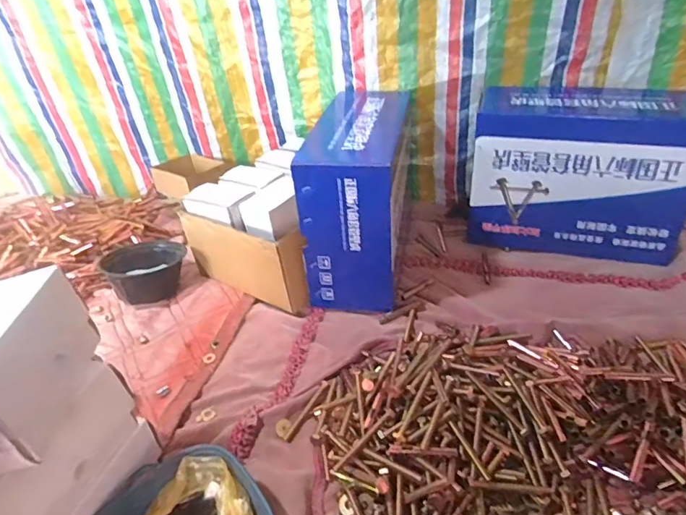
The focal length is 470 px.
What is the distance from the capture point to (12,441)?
0.419 metres

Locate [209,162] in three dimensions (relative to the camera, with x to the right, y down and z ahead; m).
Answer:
(-0.356, -0.254, 1.265)

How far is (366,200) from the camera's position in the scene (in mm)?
756

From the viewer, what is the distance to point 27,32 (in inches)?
46.42

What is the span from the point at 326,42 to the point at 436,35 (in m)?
0.234

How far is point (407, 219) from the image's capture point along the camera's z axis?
1113mm

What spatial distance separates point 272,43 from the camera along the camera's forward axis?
1.040 meters

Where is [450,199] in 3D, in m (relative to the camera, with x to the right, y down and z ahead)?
(0.270, -0.146, 1.176)

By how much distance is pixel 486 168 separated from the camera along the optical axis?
935mm

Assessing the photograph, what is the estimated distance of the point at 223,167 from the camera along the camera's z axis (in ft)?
3.850

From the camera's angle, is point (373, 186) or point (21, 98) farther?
point (21, 98)

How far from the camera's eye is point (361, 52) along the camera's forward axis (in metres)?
1.002

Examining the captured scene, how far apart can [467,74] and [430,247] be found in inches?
14.99

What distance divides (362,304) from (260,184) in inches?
12.20

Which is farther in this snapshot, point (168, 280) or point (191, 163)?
point (191, 163)

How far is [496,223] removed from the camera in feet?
3.286

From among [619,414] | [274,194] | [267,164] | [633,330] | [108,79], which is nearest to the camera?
[619,414]

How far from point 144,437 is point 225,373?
0.631ft

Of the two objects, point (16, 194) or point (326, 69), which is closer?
point (326, 69)

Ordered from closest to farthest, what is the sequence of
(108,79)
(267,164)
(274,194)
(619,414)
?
1. (619,414)
2. (274,194)
3. (267,164)
4. (108,79)

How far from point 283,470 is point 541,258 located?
640mm

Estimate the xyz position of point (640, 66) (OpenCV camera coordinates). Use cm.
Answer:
(58.6, -37.7, 90.4)

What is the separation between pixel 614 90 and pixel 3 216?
142.2 centimetres
